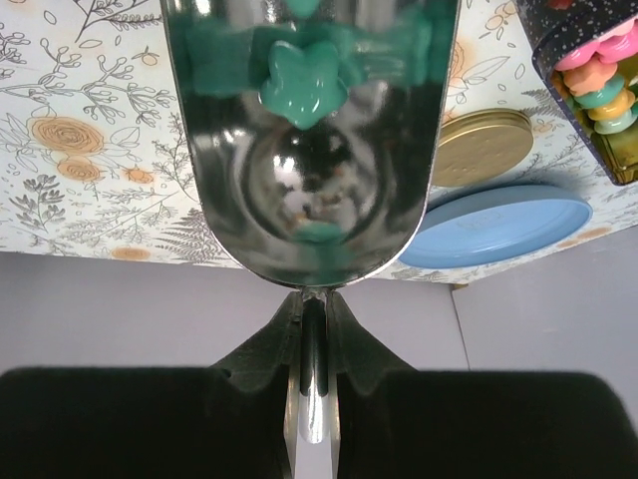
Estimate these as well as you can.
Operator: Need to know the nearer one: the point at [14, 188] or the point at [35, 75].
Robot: The point at [35, 75].
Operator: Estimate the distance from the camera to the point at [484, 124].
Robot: 10 inches.
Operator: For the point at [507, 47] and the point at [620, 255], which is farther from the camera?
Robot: The point at [620, 255].
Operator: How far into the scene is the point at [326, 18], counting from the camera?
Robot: 3 inches.
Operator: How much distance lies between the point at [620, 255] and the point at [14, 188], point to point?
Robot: 28 inches.
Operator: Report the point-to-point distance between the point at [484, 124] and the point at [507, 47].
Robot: 2 inches.
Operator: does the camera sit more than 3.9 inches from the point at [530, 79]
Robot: Yes.
